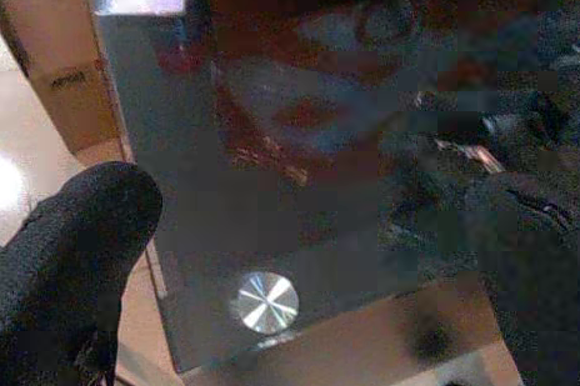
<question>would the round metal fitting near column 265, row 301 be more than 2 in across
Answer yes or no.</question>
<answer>no</answer>
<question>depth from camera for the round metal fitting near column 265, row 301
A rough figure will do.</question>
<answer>The round metal fitting near column 265, row 301 sits about 25 cm away.</answer>
